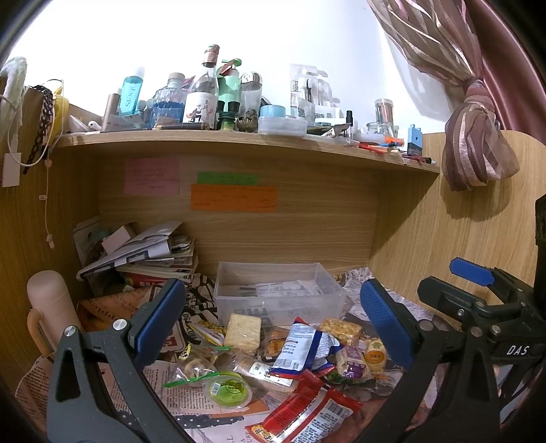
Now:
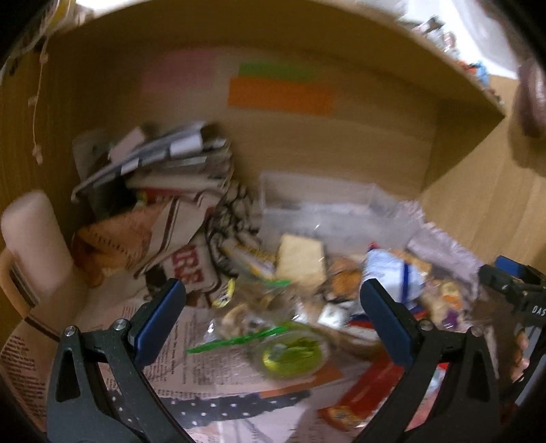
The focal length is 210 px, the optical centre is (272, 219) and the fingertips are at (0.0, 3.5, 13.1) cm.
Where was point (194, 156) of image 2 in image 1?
[165, 257]
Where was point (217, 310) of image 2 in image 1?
[181, 362]
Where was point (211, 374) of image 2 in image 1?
[178, 401]
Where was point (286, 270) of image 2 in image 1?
[231, 339]
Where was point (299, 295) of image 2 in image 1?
[237, 356]
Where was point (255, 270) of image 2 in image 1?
[210, 339]
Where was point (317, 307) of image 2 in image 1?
[249, 363]
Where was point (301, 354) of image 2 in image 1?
[230, 390]
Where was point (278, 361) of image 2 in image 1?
[218, 394]
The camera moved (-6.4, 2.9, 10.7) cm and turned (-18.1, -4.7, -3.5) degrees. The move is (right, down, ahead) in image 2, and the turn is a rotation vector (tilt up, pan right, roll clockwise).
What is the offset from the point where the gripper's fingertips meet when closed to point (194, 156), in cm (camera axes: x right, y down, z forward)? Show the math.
In image 1: (165, 257)
Lens distortion: too large to triangulate
Estimated depth ~ 27.9 cm
Right of the camera ~ -11.3 cm
Down from the camera ~ -9.2 cm
From the fingertips = (right, down, depth) - fingertips = (-11.3, -9.2, 27.9) - (0.0, 3.5, 13.1) = (-11.3, -12.7, 14.8) cm
Would the fingertips close on that exact spot? no
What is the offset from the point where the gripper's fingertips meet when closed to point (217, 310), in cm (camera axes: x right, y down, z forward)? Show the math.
In image 1: (181, 362)
Lens distortion: too large to triangulate
Estimated depth ~ 16.6 cm
Right of the camera ~ -4.8 cm
Down from the camera ~ 7.9 cm
From the fingertips = (right, down, depth) - fingertips = (-4.8, 7.9, 16.6) - (0.0, 3.5, 13.1) = (-4.8, 4.4, 3.5) cm
Would the fingertips close on that exact spot? no
